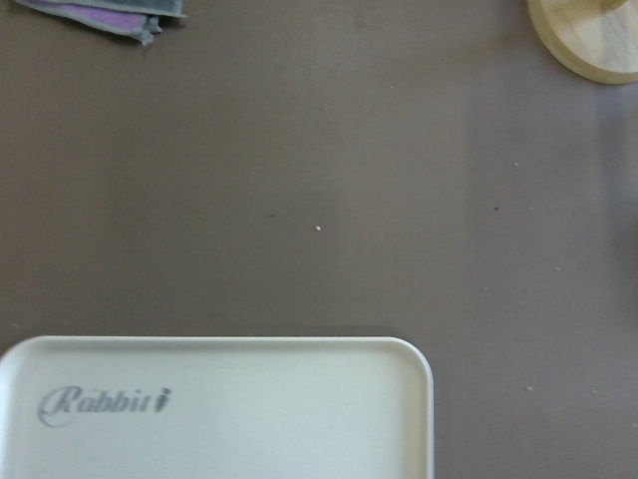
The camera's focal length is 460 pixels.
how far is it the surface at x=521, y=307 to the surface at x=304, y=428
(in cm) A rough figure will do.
20cm.
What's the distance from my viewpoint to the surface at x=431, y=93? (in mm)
390mm.
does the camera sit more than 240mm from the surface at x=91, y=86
Yes.
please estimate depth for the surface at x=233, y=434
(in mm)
330mm.
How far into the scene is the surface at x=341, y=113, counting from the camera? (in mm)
378mm.
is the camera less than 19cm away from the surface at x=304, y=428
No.
